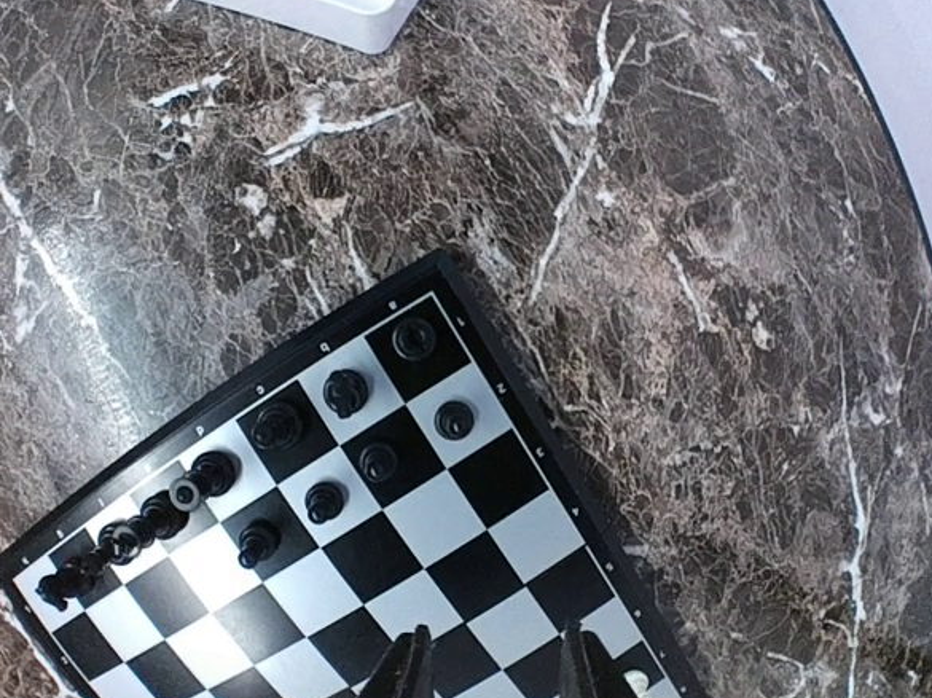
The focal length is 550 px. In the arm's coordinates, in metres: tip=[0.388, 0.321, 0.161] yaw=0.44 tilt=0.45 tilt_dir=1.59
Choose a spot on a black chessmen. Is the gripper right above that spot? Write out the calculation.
Black chessmen: at (344, 392)
Spot straight below the gripper: (438, 494)
Offset right in the image ~ -0.036 m
Offset up in the image ~ 0.043 m
Image right, in the arm's axes = (cos(yaw), sin(yaw)) = (cos(0.44), sin(0.44)) = (0.905, 0.426)
Image up, in the arm's axes = (-sin(yaw), cos(yaw)) = (-0.426, 0.905)
Move = offset right * image right + offset up * image up = -0.036 * (0.905, 0.426) + 0.043 * (-0.426, 0.905) = (-0.051, 0.024) m
New position = tip + move = (0.388, 0.321) + (-0.051, 0.024) = (0.337, 0.345) m
Distance to move = sqrt((-0.051)**2 + 0.024**2) = 0.056 m
Lined up (within 0.02 m)? 0.056 >= 0.02, so no
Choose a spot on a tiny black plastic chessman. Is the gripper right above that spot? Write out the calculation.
Tiny black plastic chessman: at (324, 501)
Spot straight below the gripper: (438, 494)
Offset right in the image ~ -0.046 m
Offset up in the image ~ 0.001 m
Image right, in the arm's axes = (cos(yaw), sin(yaw)) = (cos(0.44), sin(0.44)) = (0.905, 0.426)
Image up, in the arm's axes = (-sin(yaw), cos(yaw)) = (-0.426, 0.905)
Move = offset right * image right + offset up * image up = -0.046 * (0.905, 0.426) + 0.001 * (-0.426, 0.905) = (-0.042, -0.019) m
New position = tip + move = (0.388, 0.321) + (-0.042, -0.019) = (0.346, 0.302) m
Distance to move = sqrt((-0.042)**2 + (-0.019)**2) = 0.046 m
Lined up (within 0.02 m)? 0.046 >= 0.02, so no
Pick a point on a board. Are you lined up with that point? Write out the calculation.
Board: at (199, 655)
Spot straight below the gripper: (438, 494)
Offset right in the image ~ -0.114 m
Offset up in the image ~ -0.078 m
Image right, in the arm's axes = (cos(yaw), sin(yaw)) = (cos(0.44), sin(0.44)) = (0.905, 0.426)
Image up, in the arm's axes = (-sin(yaw), cos(yaw)) = (-0.426, 0.905)
Move = offset right * image right + offset up * image up = -0.114 * (0.905, 0.426) + (-0.078) * (-0.426, 0.905) = (-0.070, -0.119) m
New position = tip + move = (0.388, 0.321) + (-0.070, -0.119) = (0.318, 0.202) m
Distance to move = sqrt((-0.070)**2 + (-0.119)**2) = 0.138 m
Lined up (within 0.02 m)? 0.138 >= 0.02, so no
